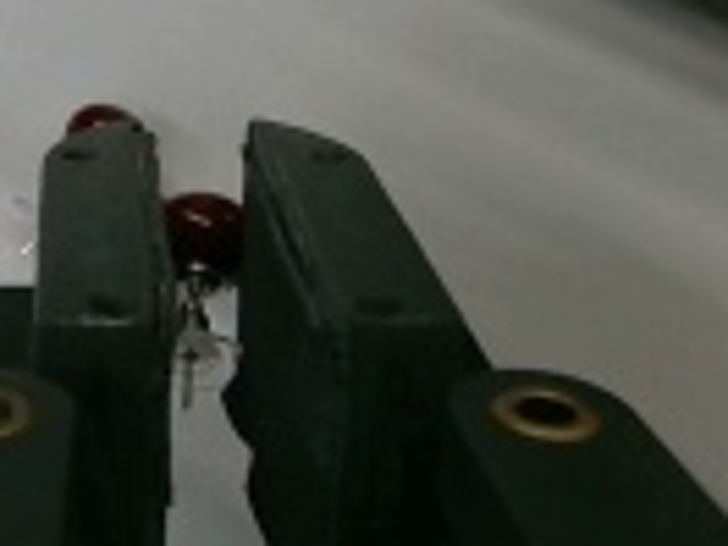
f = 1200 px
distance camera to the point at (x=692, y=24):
16 cm
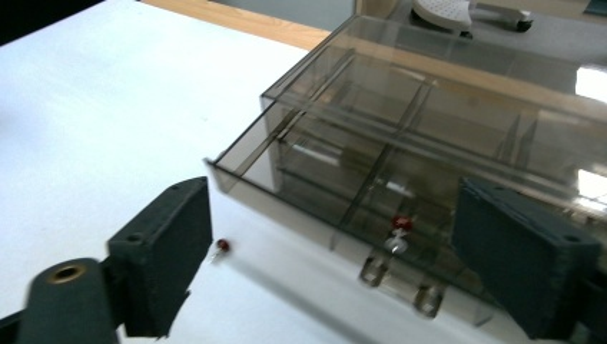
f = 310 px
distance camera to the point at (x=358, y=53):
27 cm
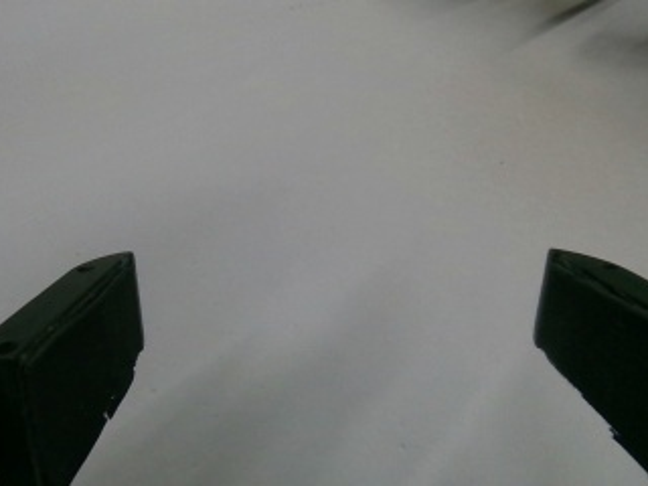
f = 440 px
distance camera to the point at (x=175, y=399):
12 cm
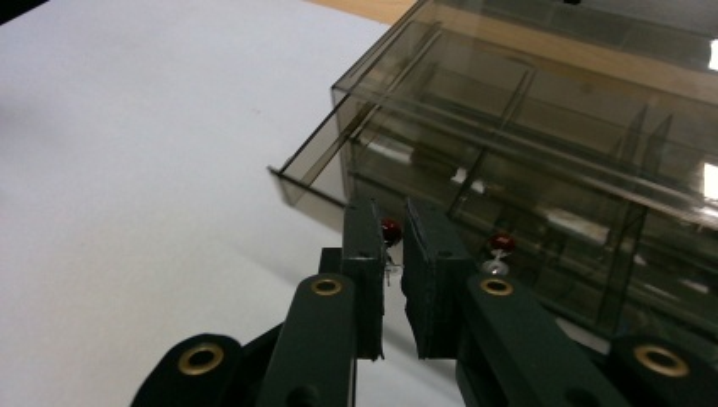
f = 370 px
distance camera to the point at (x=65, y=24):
44 cm
